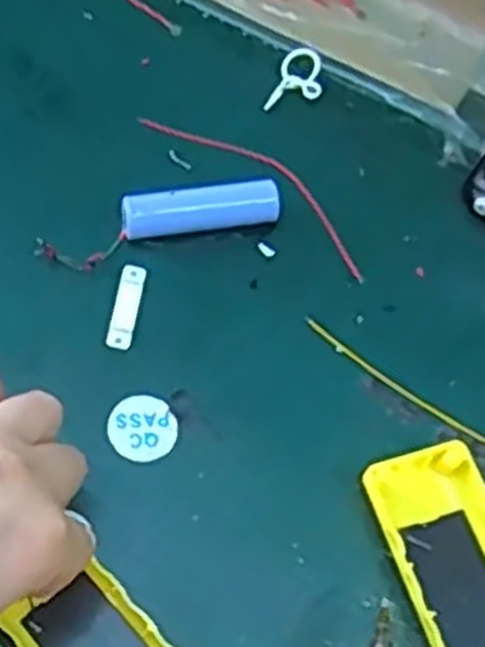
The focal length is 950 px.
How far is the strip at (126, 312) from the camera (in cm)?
40.1
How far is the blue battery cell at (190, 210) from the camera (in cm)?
41.1
